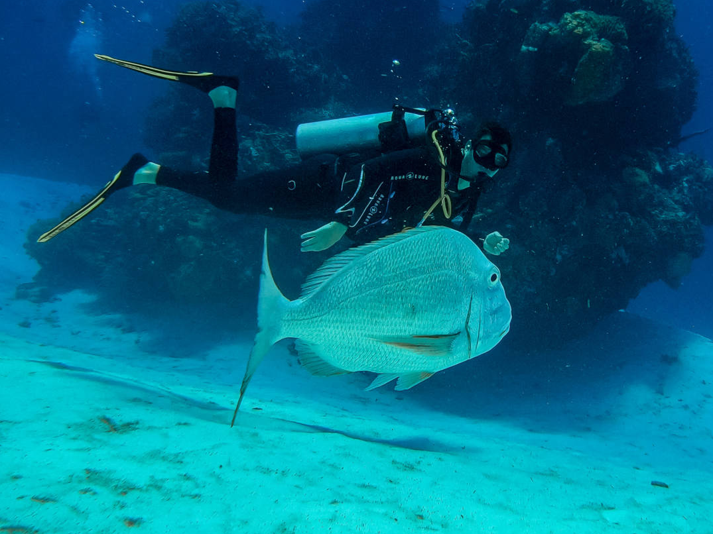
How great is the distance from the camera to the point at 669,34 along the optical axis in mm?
7481

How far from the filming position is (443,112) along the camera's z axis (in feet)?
11.7

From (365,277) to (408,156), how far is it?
75.5 inches

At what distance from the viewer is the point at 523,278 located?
7548mm

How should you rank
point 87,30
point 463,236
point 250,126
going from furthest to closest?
point 87,30
point 250,126
point 463,236

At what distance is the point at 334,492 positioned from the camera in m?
2.24

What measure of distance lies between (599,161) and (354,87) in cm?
837

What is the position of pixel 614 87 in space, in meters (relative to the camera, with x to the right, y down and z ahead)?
(4.04, -2.83, 6.31)

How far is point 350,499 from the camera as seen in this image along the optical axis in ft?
7.10

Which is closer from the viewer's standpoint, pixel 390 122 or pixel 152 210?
pixel 390 122

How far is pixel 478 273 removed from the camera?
1.88m

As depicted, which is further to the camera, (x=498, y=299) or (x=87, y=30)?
(x=87, y=30)

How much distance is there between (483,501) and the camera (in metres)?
2.38

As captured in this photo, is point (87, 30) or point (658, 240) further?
point (87, 30)

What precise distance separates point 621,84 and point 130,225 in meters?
12.0

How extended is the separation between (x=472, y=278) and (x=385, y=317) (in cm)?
39

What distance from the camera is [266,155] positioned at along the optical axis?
9759mm

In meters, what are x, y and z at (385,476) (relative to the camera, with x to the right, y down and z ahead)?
(0.19, 1.15, 2.64)

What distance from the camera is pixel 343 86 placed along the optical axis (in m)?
13.3

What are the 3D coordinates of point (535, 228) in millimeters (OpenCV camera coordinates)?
(3131, -671, 7430)

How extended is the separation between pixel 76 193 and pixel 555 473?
89.5 feet

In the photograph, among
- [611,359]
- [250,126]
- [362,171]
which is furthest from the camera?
[250,126]

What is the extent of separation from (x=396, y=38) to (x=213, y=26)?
5389mm
